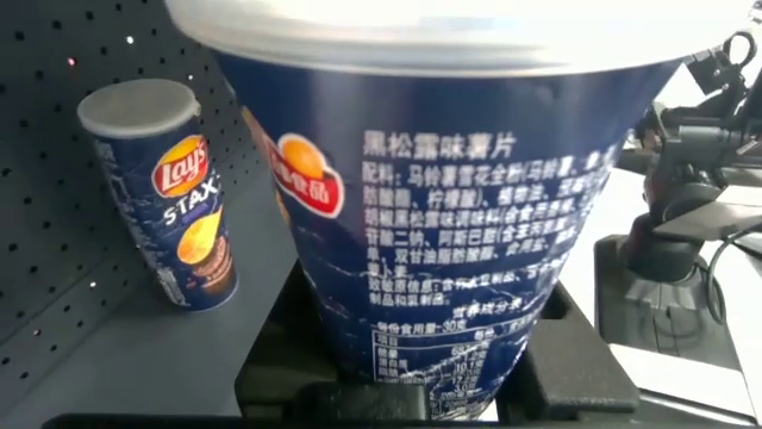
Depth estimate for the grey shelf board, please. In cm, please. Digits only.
33
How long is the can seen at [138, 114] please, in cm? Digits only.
21
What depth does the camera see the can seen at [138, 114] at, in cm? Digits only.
25
